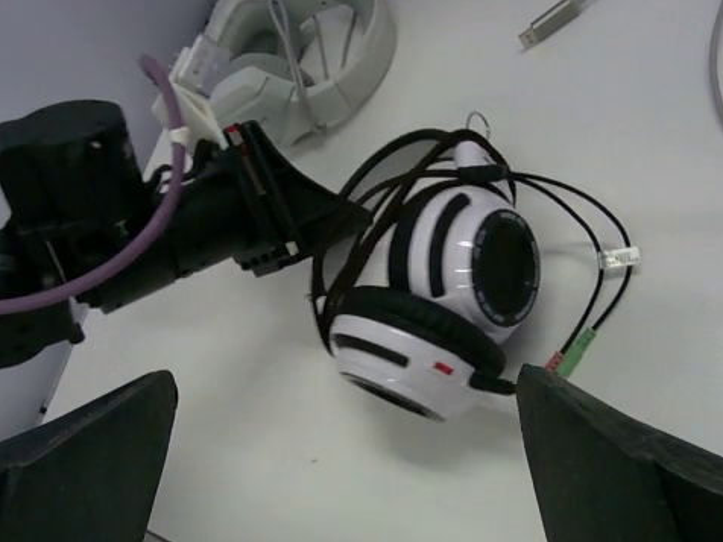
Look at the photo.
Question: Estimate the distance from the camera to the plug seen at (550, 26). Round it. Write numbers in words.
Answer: forty-eight centimetres

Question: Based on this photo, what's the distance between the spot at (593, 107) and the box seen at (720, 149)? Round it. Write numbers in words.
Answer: no box visible

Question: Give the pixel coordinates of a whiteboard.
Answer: no whiteboard in this image

